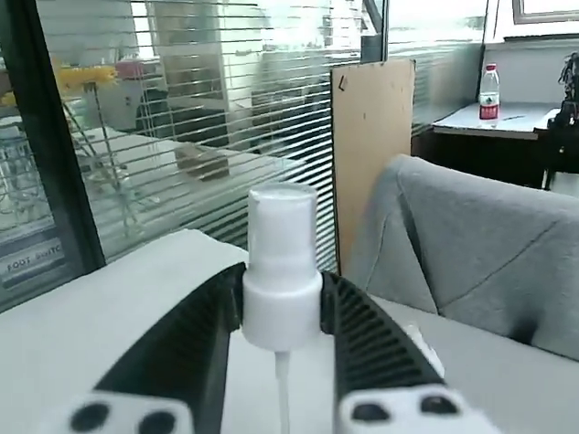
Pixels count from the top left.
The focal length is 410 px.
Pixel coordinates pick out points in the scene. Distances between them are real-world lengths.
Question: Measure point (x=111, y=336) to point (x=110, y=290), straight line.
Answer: About 12.0 centimeters.

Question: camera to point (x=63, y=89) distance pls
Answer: About 60.0 centimeters.

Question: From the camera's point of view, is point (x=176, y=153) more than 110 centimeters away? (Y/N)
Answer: N.

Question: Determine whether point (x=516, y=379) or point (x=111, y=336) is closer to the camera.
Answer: Point (x=516, y=379).

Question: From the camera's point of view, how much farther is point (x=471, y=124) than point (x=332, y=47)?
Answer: About 46.7 centimeters.

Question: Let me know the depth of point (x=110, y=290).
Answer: About 63.7 centimeters.

